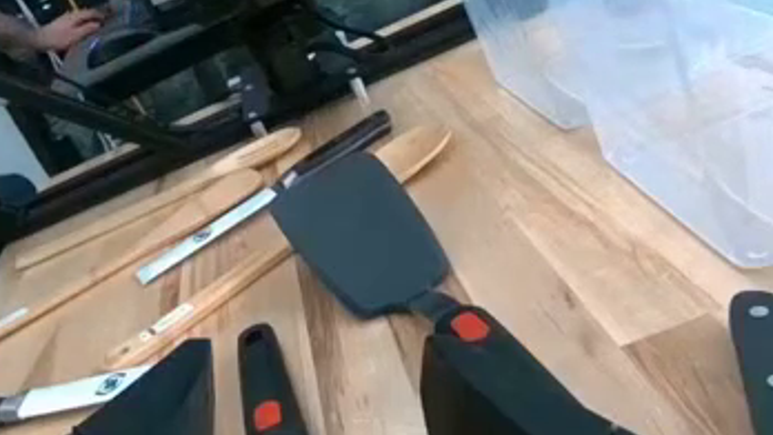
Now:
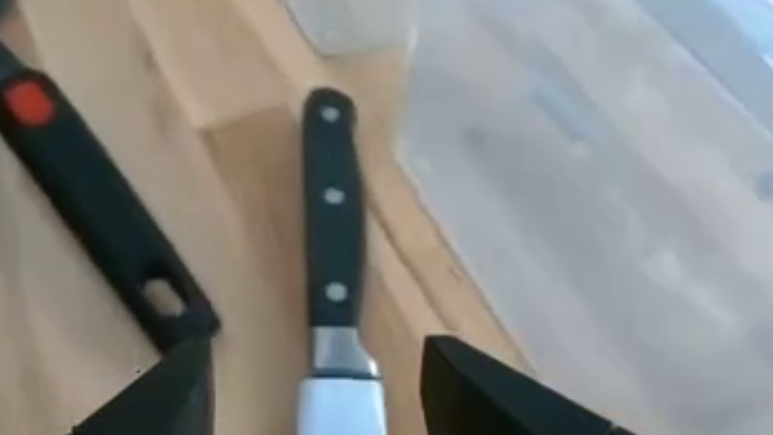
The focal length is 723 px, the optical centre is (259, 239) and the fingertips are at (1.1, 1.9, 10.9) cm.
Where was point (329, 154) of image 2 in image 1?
[765, 345]
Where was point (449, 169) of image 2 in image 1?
out of view
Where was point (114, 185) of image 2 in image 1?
[549, 387]
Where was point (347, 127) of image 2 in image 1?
out of view
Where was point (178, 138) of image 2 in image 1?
[606, 357]
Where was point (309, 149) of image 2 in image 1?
[741, 344]
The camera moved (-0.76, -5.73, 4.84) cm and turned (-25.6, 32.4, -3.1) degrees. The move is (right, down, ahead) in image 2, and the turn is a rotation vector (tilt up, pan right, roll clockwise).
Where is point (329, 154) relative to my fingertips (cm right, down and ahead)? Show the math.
In image 1: (765, 345)
Lens distortion: small
Without the rotation = (765, 345) rotated by (25.6, -32.4, 3.1) degrees = (296, 30)
Parallax in y = 30 − 154 = -124 px
Pixels from centre = 30 − 239 = -209 px
Depth = (focal length × move down − pixels from centre × move ahead) ÷ parallax = (723 × (-5.73) − (-209) × 4.84) ÷ (-124) = (-4142.79 − (-1011.56)) ÷ (-124) = -3131.23 ÷ (-124) = 25.3 cm
Right of the camera = (x − centre x) × depth ÷ focal length = (329 − 259) × 25.3 ÷ 723 = 2.4 cm
Down from the camera = (y − centre y) × depth ÷ focal length = (154 − 239) × 25.3 ÷ 723 = -3.0 cm
From the fingertips = (right, down, depth) − fingertips = (2.4, -3.0, 25.3) − (1.1, 1.9, 10.9) = (1.3, -4.9, 14.4) cm
Between the fingers? no
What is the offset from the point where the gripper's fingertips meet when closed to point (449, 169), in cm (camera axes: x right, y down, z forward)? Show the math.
In image 1: out of view, so can't triangulate
Depth by eye ≈ 27.8 cm
Right of the camera = (x − centre x) × depth ÷ focal length = (449 − 259) × 27.8 ÷ 723 = 7.3 cm
Down from the camera = (y − centre y) × depth ÷ focal length = (169 − 239) × 27.8 ÷ 723 = -2.7 cm
From the fingertips = (right, down, depth) − fingertips = (7.3, -2.7, 27.8) − (1.1, 1.9, 10.9) = (6.2, -4.6, 16.9) cm
Between the fingers? no
